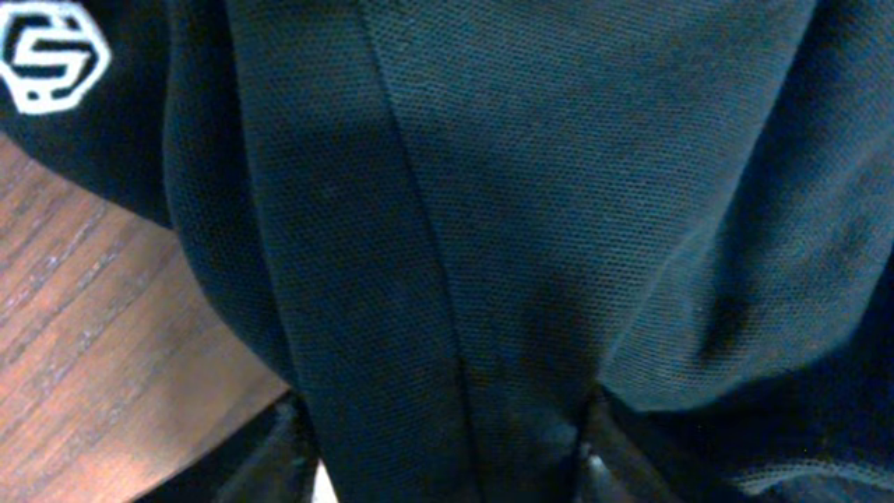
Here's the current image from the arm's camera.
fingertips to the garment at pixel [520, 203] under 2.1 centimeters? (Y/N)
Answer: N
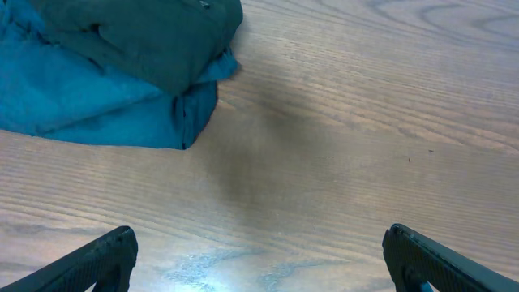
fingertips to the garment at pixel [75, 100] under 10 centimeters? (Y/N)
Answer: N
